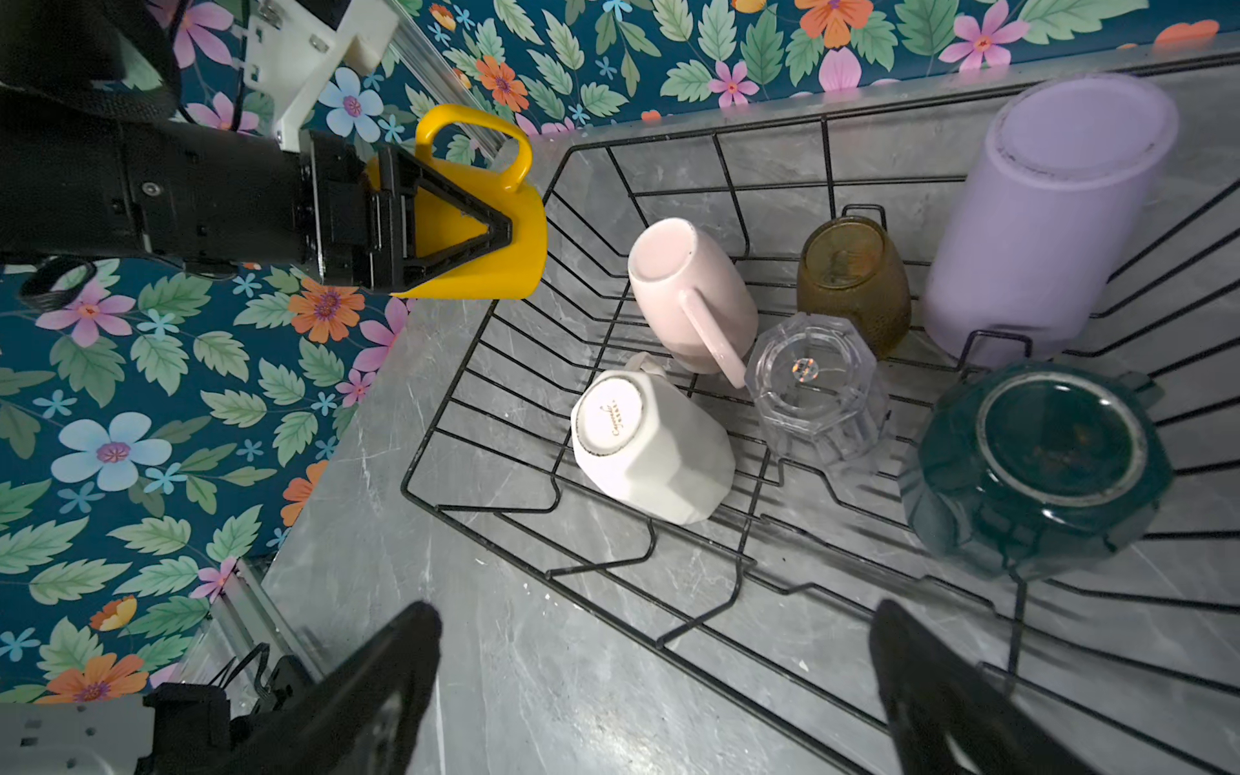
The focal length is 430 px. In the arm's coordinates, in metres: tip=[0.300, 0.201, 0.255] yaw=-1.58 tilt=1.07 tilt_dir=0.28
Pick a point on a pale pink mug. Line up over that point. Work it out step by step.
Pale pink mug: at (695, 302)
Where the gripper would land: (818, 636)
Error right in the image ~ -0.025 m
Error up in the image ~ 0.179 m
Image right, in the arm's axes = (cos(yaw), sin(yaw)) = (cos(-1.58), sin(-1.58)) = (-0.009, -1.000)
Image up, in the arm's axes = (-sin(yaw), cos(yaw)) = (1.000, -0.009)
Move = error right * image right + error up * image up = -0.025 * (-0.009, -1.000) + 0.179 * (1.000, -0.009) = (0.179, 0.023) m
Goal = tip + move = (0.300, 0.201) + (0.179, 0.023) = (0.479, 0.224) m
Distance to move = sqrt(0.179**2 + 0.023**2) = 0.180 m
Lined up before moving (within 0.02 m)? 0.180 >= 0.02, so no
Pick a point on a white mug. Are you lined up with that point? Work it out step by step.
White mug: at (651, 450)
Where the gripper would land: (818, 636)
Error right in the image ~ -0.053 m
Error up in the image ~ 0.084 m
Image right, in the arm's axes = (cos(yaw), sin(yaw)) = (cos(-1.58), sin(-1.58)) = (-0.009, -1.000)
Image up, in the arm's axes = (-sin(yaw), cos(yaw)) = (1.000, -0.009)
Move = error right * image right + error up * image up = -0.053 * (-0.009, -1.000) + 0.084 * (1.000, -0.009) = (0.084, 0.052) m
Goal = tip + move = (0.300, 0.201) + (0.084, 0.052) = (0.384, 0.253) m
Distance to move = sqrt(0.084**2 + 0.052**2) = 0.099 m
Lined up (within 0.02 m)? 0.099 >= 0.02, so no
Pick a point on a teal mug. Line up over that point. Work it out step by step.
Teal mug: at (1035, 477)
Where the gripper would land: (818, 636)
Error right in the image ~ 0.103 m
Error up in the image ~ 0.043 m
Image right, in the arm's axes = (cos(yaw), sin(yaw)) = (cos(-1.58), sin(-1.58)) = (-0.009, -1.000)
Image up, in the arm's axes = (-sin(yaw), cos(yaw)) = (1.000, -0.009)
Move = error right * image right + error up * image up = 0.103 * (-0.009, -1.000) + 0.043 * (1.000, -0.009) = (0.042, -0.103) m
Goal = tip + move = (0.300, 0.201) + (0.042, -0.103) = (0.342, 0.098) m
Distance to move = sqrt(0.042**2 + (-0.103)**2) = 0.111 m
Lined up before moving (within 0.02 m)? 0.111 >= 0.02, so no
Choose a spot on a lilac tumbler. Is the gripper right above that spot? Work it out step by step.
Lilac tumbler: at (1078, 141)
Where the gripper would land: (818, 636)
Error right in the image ~ 0.157 m
Error up in the image ~ 0.160 m
Image right, in the arm's axes = (cos(yaw), sin(yaw)) = (cos(-1.58), sin(-1.58)) = (-0.009, -1.000)
Image up, in the arm's axes = (-sin(yaw), cos(yaw)) = (1.000, -0.009)
Move = error right * image right + error up * image up = 0.157 * (-0.009, -1.000) + 0.160 * (1.000, -0.009) = (0.159, -0.158) m
Goal = tip + move = (0.300, 0.201) + (0.159, -0.158) = (0.459, 0.043) m
Distance to move = sqrt(0.159**2 + (-0.158)**2) = 0.224 m
Lined up (within 0.02 m)? 0.224 >= 0.02, so no
